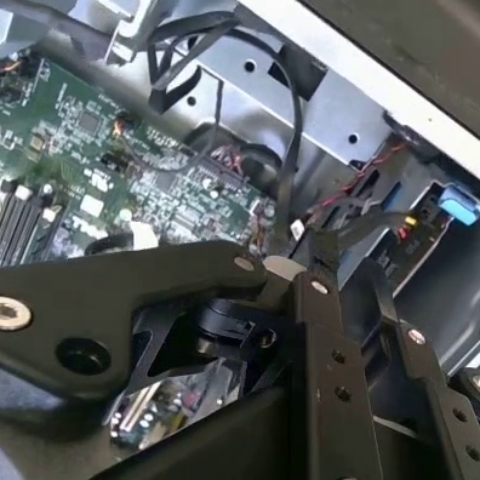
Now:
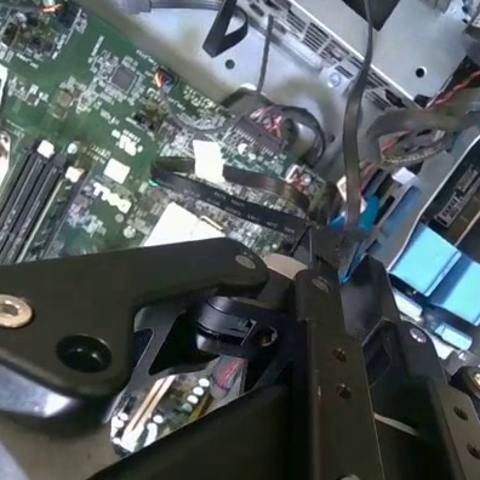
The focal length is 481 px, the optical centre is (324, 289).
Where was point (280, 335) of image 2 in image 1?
on the gripper
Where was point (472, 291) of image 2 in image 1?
hidden
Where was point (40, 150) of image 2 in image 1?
[18, 194]
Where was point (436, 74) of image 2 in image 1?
[370, 140]
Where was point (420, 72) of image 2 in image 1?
[352, 138]
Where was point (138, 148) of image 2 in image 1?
[109, 185]
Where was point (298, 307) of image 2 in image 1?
on the gripper
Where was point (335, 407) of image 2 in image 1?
on the gripper
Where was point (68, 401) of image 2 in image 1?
on the gripper
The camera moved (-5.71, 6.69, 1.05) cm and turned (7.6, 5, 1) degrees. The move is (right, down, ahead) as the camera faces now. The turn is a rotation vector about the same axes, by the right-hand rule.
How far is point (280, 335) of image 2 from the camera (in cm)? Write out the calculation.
Same point in image 1: it moves with the camera, so can't triangulate
Depth by eye: about 10.8 cm
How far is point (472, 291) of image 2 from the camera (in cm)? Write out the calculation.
Same point in image 1: hidden, so can't triangulate
Depth by eye: about 22.6 cm
